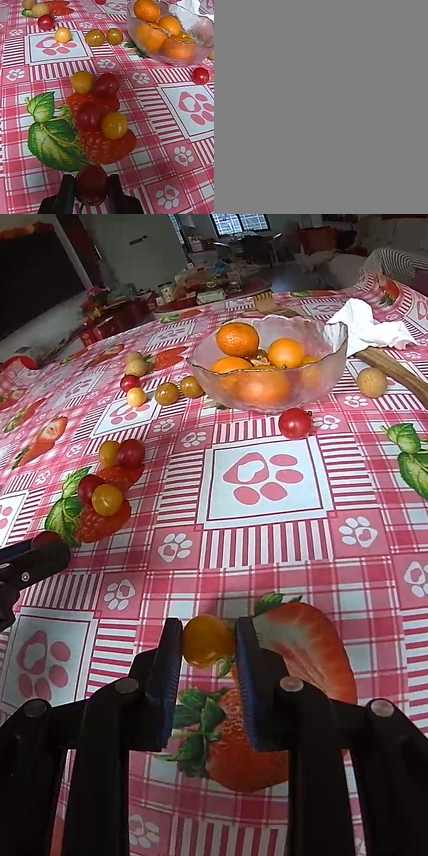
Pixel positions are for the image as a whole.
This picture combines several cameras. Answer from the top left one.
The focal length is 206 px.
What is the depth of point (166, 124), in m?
0.176
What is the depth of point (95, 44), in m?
0.230
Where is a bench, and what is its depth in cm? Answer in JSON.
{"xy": [205, 153], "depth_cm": 16.3}
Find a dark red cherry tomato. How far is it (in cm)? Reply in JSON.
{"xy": [90, 189], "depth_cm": 11.2}
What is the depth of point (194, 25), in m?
0.250
